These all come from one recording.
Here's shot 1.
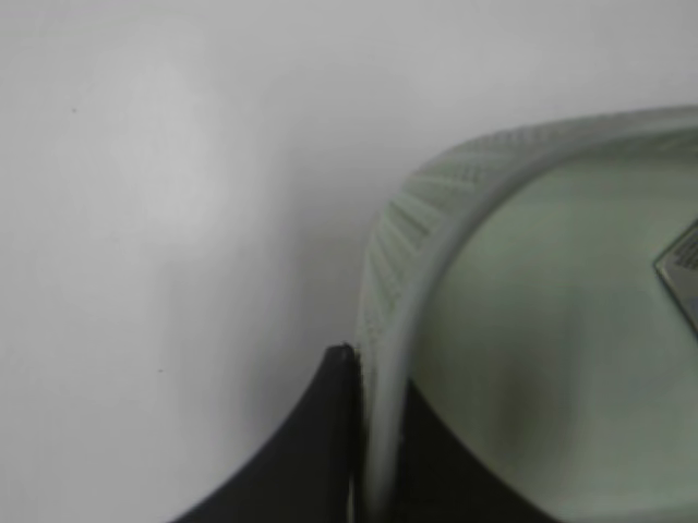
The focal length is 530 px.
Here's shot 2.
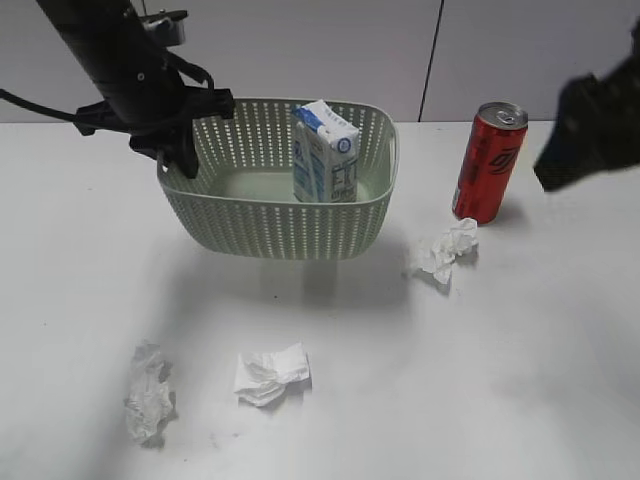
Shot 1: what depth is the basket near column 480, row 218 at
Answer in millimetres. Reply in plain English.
Roughly 205 mm.
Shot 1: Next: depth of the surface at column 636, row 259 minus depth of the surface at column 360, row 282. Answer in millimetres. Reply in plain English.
-44 mm.
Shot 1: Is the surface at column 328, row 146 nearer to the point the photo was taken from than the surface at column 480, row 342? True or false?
False.
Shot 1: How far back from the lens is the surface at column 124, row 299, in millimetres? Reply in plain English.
It's 234 mm away.
